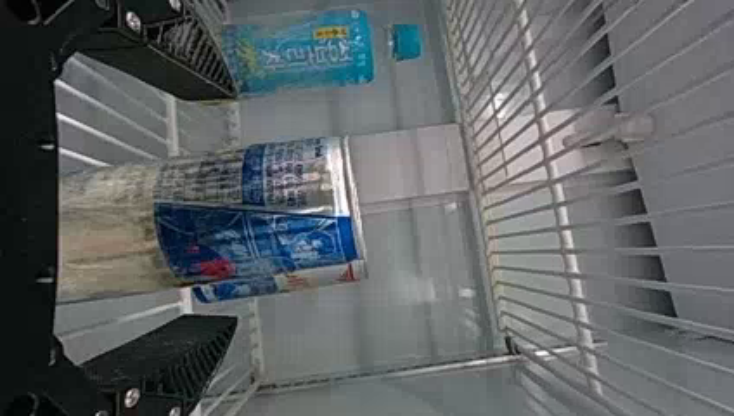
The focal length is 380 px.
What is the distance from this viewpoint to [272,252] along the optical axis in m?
0.137

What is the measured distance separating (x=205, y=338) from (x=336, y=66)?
0.789 ft

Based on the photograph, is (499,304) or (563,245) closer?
(563,245)

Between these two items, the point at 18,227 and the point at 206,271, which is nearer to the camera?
the point at 18,227

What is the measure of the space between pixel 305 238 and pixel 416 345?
348 mm

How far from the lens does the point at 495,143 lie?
1.349 ft

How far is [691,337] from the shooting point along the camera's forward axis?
388 millimetres

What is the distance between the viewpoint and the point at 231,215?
131 millimetres

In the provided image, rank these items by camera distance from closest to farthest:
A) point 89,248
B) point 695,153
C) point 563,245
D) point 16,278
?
point 16,278
point 89,248
point 563,245
point 695,153

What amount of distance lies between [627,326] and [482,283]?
7.04 inches

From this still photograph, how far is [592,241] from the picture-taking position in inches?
18.12

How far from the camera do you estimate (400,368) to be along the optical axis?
405 millimetres

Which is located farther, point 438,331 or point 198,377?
point 438,331

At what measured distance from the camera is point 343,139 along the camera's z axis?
149 millimetres

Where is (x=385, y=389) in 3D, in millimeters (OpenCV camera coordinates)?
(12, 179, 367)

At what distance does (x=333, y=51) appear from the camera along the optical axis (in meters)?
0.309

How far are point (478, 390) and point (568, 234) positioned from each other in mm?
165

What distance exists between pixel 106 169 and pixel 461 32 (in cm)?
41.6

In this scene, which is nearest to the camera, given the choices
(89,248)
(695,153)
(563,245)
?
(89,248)

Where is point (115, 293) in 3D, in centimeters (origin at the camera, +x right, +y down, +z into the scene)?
(-9.9, 3.4, 14.3)

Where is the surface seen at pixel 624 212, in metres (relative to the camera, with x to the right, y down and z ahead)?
(0.307, 0.007, 0.456)

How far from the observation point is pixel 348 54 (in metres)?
0.312

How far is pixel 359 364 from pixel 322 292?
0.094 meters
